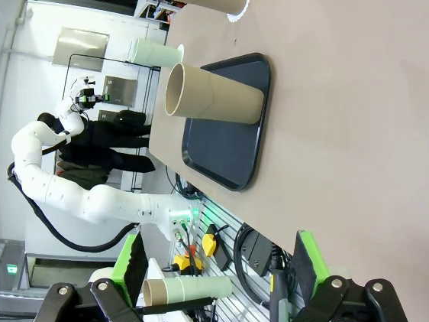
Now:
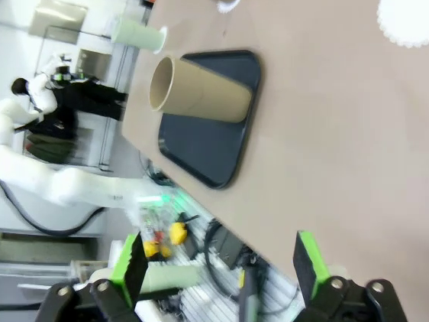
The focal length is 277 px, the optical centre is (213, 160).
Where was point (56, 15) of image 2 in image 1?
[79, 44]
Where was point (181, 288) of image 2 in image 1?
[215, 298]
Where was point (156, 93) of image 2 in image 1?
[171, 99]
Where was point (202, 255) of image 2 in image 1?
[234, 264]
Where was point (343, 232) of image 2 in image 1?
[362, 218]
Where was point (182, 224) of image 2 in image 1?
[211, 235]
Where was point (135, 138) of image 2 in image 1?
[161, 153]
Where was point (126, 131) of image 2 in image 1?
[152, 147]
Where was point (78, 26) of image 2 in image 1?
[101, 53]
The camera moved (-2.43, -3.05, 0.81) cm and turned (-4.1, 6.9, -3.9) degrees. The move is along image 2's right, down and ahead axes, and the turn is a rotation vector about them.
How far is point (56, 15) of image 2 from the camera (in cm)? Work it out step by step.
In image 1: (79, 44)
Lens distortion: too large to triangulate
Estimated depth: about 316.7 cm
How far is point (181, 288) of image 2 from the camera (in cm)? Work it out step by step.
In image 1: (215, 298)
Lens distortion: too large to triangulate
Estimated depth: about 72.1 cm
